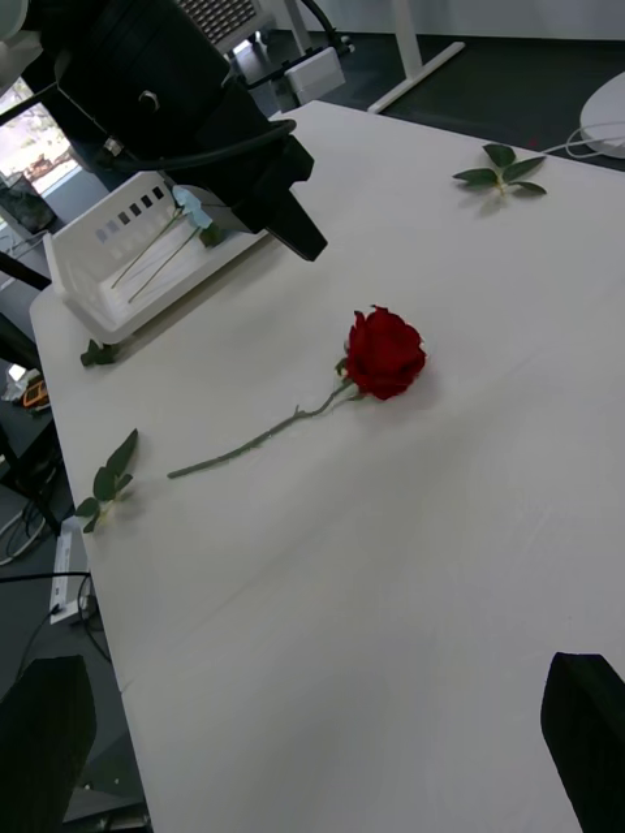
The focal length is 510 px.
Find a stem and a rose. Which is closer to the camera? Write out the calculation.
Stem: pixel (298, 414), depth ≈ 54.7 cm
Rose: pixel (380, 354), depth ≈ 48.8 cm
Compare the depths: 48.8 < 54.7
Closer: rose
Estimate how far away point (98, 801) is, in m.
1.083
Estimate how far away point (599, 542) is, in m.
0.356
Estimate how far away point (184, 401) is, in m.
0.644
